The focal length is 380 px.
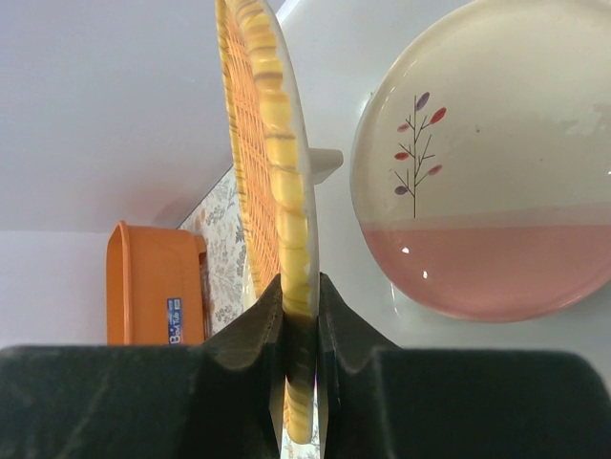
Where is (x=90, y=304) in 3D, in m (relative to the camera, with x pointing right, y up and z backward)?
(-0.533, -0.175, -0.919)

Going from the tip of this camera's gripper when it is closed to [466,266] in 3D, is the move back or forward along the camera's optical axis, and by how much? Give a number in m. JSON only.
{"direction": "forward", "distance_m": 0.099}

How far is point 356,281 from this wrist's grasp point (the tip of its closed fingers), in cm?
27.0

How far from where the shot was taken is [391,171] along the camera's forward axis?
0.305 metres

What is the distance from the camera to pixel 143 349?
3.4cm

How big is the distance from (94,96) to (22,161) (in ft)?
0.740

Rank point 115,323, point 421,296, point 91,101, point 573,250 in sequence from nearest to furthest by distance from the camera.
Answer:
point 573,250 < point 421,296 < point 91,101 < point 115,323

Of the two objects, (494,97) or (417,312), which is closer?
(494,97)

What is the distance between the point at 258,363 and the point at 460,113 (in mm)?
247

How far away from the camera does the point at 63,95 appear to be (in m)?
0.470

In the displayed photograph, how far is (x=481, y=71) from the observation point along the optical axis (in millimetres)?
243

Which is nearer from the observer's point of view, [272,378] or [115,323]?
[272,378]

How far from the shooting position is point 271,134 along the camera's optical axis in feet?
0.305

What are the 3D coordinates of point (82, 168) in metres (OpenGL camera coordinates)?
(-0.392, 0.114, -0.653)

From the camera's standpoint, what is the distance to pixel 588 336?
0.234m

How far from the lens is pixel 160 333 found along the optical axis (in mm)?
700

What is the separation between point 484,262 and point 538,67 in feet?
0.389

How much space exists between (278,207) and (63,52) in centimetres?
44.7

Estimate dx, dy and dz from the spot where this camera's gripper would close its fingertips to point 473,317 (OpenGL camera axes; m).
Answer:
(0.109, -0.035, -0.091)

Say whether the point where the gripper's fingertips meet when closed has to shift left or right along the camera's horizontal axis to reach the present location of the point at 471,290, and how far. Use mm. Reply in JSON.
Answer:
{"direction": "right", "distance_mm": 109}

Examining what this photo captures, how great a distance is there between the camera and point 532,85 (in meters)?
0.217

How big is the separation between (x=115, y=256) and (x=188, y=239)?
0.759 feet

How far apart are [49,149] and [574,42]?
667 millimetres

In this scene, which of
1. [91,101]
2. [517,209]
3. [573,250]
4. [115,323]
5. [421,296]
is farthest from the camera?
[115,323]

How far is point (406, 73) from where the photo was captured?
0.294m

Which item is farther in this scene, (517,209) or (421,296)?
(421,296)

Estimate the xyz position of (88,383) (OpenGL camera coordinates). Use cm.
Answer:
(-1.9, -1.3, -3.2)
